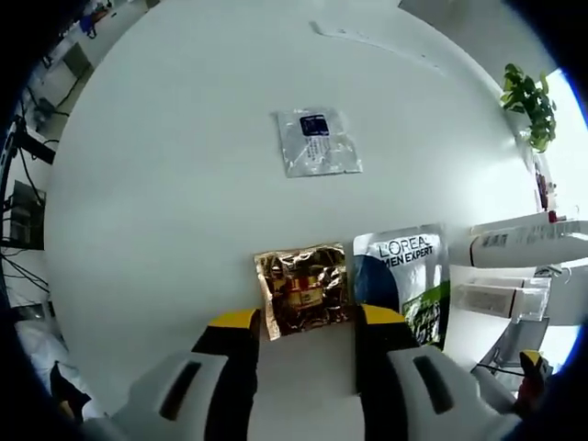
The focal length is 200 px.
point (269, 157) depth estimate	14.1 cm
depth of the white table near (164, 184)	12.6 cm
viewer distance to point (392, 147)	16.0 cm
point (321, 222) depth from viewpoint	13.9 cm
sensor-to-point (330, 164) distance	14.7 cm
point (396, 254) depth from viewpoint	14.2 cm
